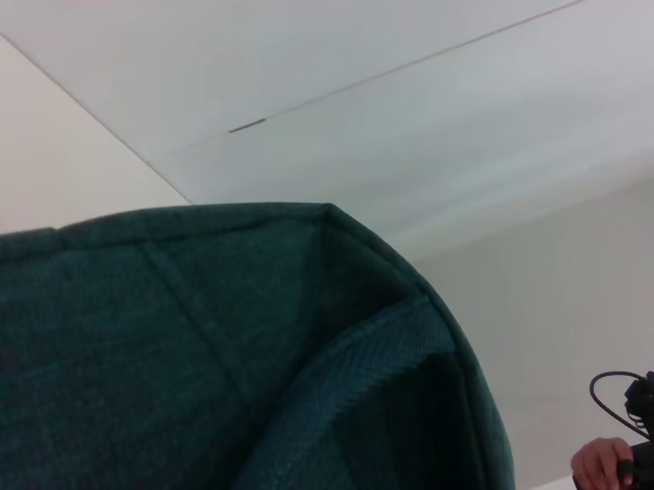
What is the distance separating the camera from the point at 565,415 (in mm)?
1496

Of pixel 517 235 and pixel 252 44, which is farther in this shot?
pixel 517 235

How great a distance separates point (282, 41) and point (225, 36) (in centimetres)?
5.5

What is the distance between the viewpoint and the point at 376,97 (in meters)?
0.712

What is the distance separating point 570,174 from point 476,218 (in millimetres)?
221

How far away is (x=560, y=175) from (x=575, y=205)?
0.358 m

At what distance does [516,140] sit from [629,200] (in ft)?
2.326

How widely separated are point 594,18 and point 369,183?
39.7 centimetres

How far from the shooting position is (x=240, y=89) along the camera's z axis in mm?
628

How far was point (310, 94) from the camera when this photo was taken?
669 millimetres

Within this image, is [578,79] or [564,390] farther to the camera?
[564,390]

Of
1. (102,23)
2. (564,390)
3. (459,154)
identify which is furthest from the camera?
(564,390)

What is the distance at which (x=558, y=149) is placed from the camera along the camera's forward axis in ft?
3.423

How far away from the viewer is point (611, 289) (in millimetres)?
1497

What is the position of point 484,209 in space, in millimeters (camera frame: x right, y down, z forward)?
(341, -79, 1298)

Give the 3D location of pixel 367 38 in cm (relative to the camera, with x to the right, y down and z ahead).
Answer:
(4.4, -20.0, 59.5)

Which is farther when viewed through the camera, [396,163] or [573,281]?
[573,281]

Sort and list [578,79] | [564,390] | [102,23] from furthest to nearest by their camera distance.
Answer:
1. [564,390]
2. [578,79]
3. [102,23]

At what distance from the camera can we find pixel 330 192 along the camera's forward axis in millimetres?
968

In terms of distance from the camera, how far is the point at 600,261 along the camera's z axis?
1.510 meters

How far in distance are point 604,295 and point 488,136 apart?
78.3 centimetres

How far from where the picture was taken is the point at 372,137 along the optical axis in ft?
2.657

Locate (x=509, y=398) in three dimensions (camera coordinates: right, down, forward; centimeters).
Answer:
(45.7, 36.6, 151.9)
